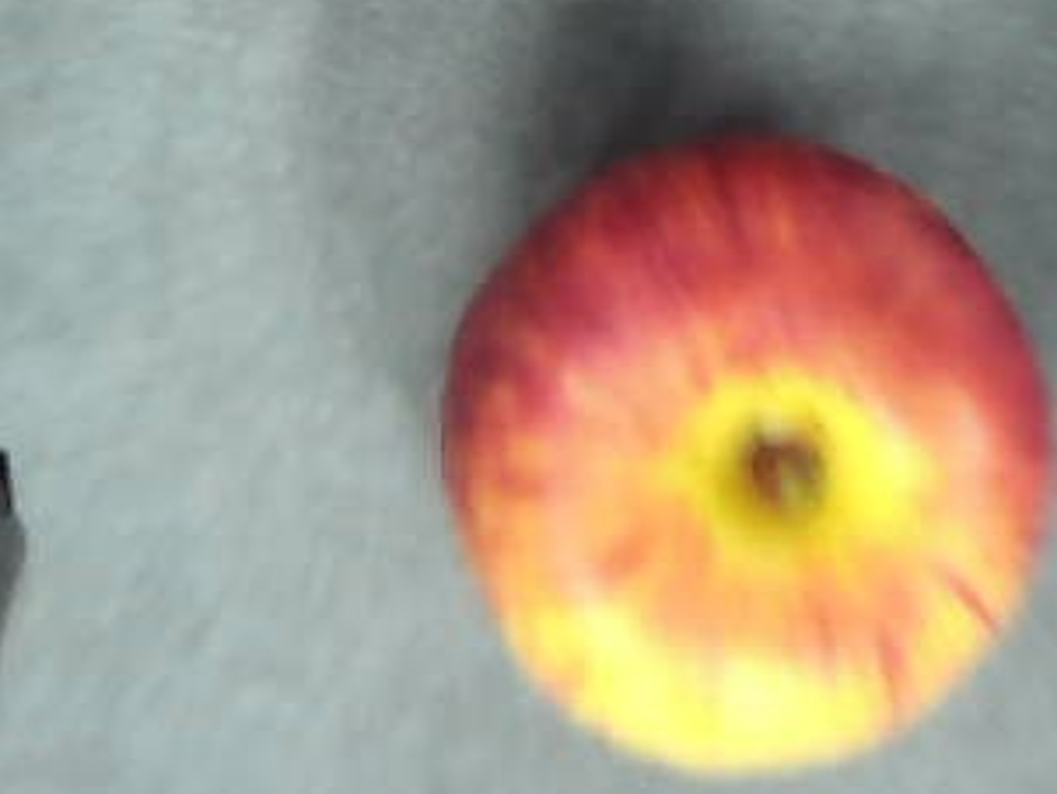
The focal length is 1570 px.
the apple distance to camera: 0.170 meters.
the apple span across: 0.065 meters.
